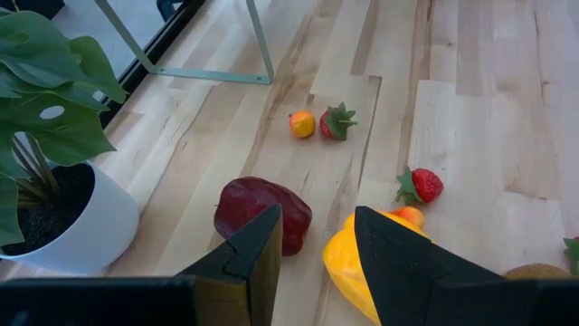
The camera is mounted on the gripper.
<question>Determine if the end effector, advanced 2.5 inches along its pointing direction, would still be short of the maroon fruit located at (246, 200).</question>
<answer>yes</answer>
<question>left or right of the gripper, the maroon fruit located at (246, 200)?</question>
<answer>left</answer>
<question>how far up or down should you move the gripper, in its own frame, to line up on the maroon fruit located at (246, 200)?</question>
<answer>2.1 inches down</answer>
